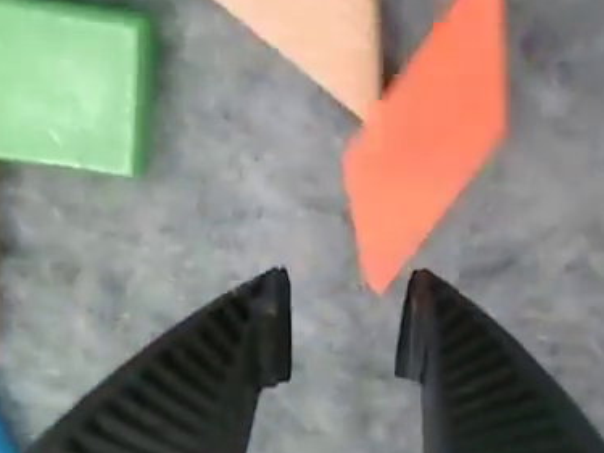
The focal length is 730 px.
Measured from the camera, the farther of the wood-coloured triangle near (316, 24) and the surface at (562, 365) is the surface at (562, 365).
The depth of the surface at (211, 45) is 16 centimeters.
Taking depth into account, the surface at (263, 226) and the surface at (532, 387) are 9 centimeters apart.
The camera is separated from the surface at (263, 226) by 17 centimeters.
